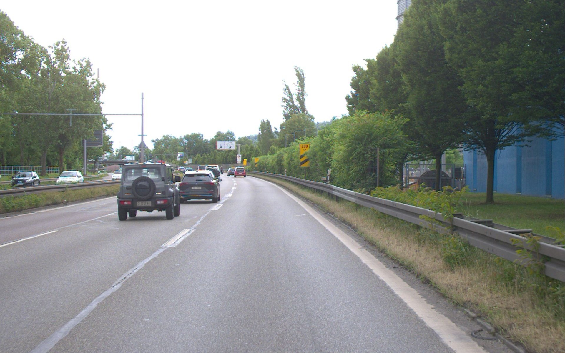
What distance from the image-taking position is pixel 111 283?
13236mm

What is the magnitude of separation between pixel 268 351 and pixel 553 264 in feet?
9.58

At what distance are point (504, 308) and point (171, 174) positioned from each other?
2010 cm

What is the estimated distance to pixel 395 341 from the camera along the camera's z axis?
879cm

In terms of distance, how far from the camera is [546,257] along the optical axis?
9.38 metres

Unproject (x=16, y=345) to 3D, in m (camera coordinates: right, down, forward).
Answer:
(-2.26, 1.47, 8.62)

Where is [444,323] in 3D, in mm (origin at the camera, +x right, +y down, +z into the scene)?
(1579, 1441, 9719)

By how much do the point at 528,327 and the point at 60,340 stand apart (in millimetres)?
4098

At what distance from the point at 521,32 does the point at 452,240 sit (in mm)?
17556

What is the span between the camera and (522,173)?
2456 inches

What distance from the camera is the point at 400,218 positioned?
67.8 ft

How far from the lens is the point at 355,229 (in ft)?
76.5

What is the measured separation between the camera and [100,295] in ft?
39.3

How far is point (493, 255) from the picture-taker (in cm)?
1209

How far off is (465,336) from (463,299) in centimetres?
143

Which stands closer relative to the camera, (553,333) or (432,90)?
(553,333)

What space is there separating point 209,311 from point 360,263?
17.4 feet

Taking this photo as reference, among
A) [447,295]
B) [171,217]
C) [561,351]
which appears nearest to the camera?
[561,351]

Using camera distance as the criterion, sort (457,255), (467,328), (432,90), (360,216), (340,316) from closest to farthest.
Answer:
(467,328) → (340,316) → (457,255) → (360,216) → (432,90)

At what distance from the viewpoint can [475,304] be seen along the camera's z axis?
33.6 feet

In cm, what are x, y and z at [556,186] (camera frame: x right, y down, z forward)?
(1504, 74, 5501)

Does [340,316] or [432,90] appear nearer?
[340,316]
